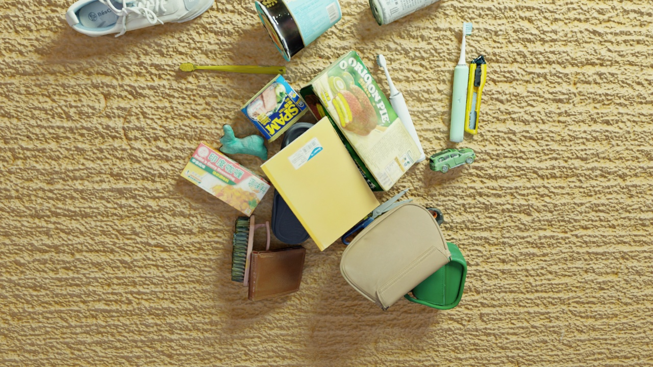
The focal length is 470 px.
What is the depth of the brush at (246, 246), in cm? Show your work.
Edge pixels: (254, 215), (245, 285)
True size parallel to the image plane ≈ 14.0 cm
Size in the image = √((254 - 245)² + (285 - 215)²) = 71 px
Distance = focal length · true size / size in the image = 470 · 14.0 / 71 = 92.7 cm
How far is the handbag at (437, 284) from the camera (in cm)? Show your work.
Edge pixels: (455, 244), (410, 301)
True size parallel to the image plane ≈ 15.0 cm
Size in the image = √((455 - 410)² + (301 - 244)²) = 73 px
Distance = focal length · true size / size in the image = 470 · 15.0 / 73 = 96.6 cm
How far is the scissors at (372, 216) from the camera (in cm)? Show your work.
Edge pixels: (341, 237), (408, 191)
True size parallel to the image plane ≈ 16.1 cm
Size in the image = √((408 - 341)² + (237 - 191)²) = 81 px
Distance = focal length · true size / size in the image = 470 · 16.1 / 81 = 93.4 cm
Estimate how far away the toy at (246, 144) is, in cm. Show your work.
Edge pixels: (219, 139), (266, 147)
True size parallel to the image plane ≈ 8.9 cm
Size in the image = √((266 - 219)² + (147 - 139)²) = 48 px
Distance = focal length · true size / size in the image = 470 · 8.9 / 48 = 87.1 cm
